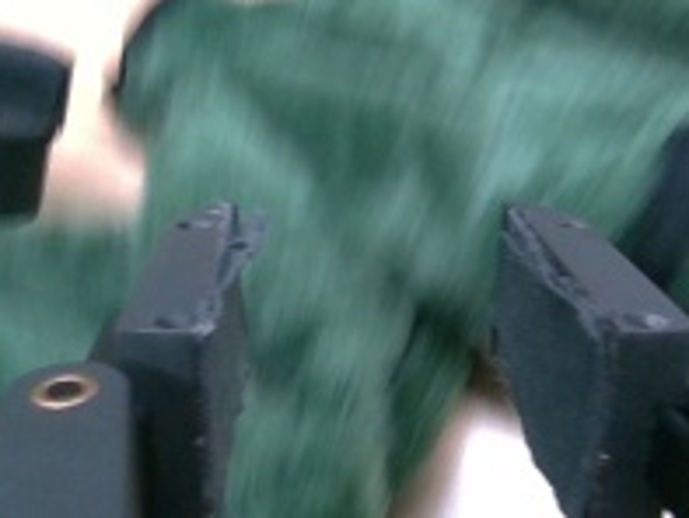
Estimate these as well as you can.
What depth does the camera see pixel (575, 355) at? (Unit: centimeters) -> about 7.8 cm
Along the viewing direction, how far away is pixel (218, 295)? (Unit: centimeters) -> about 7.6 cm
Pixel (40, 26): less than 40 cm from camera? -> yes
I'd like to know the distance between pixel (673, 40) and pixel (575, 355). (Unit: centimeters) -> about 14.7 cm
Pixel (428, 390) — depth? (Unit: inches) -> about 6.0 in
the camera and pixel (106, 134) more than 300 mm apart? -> no
